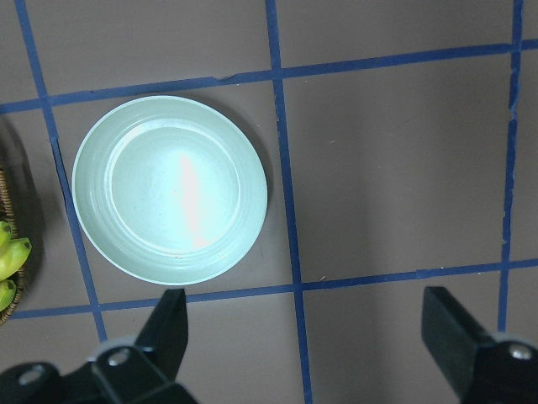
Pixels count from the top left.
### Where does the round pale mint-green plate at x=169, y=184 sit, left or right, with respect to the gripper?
Left!

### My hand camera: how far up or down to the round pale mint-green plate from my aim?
Just 0.2 centimetres up.

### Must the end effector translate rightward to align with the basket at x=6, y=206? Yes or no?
No

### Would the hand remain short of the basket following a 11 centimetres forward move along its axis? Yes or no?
Yes

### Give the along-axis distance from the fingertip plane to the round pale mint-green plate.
Something like 26.0 centimetres.

